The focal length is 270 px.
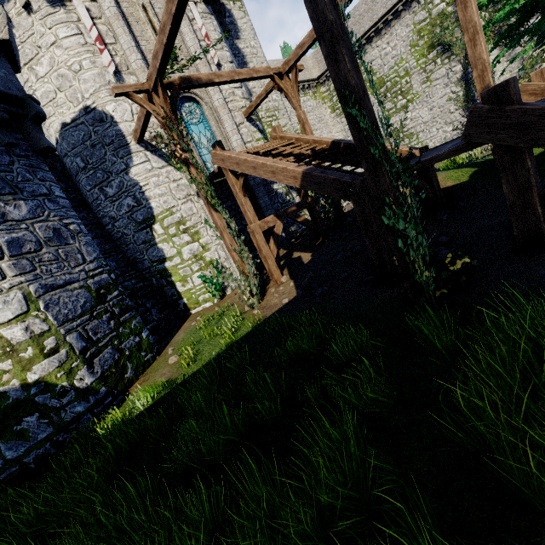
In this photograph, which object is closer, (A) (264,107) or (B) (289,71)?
(B) (289,71)

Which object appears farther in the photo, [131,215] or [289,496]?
[131,215]

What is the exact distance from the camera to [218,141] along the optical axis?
9742 millimetres

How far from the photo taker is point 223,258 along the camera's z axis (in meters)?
13.2

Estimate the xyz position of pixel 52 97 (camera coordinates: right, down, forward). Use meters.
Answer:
(-8.84, -7.03, 10.95)

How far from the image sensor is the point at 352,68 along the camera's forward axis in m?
3.92

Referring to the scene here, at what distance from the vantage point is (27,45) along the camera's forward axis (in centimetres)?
1050

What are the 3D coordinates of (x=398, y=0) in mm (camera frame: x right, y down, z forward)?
(11185, -24228, 24266)

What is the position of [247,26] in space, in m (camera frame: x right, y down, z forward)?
(-1.73, -16.89, 18.73)

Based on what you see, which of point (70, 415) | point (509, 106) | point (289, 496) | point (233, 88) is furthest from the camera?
point (233, 88)

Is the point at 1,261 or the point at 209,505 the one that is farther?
the point at 1,261

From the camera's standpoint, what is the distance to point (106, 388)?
712 cm

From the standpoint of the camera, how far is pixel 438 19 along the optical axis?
23375mm

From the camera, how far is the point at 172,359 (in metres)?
8.21

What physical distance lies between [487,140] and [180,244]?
10.9 m

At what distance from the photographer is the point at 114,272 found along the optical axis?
454 inches

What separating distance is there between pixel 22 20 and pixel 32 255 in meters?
10.4

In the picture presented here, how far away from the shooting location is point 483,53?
6871mm

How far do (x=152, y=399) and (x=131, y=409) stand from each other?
583mm

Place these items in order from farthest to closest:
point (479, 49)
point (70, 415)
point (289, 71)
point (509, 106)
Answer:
point (289, 71) > point (479, 49) > point (70, 415) > point (509, 106)

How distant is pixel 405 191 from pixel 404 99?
30.8 m

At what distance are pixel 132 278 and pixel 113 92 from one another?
7092mm

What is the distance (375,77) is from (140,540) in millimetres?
37239
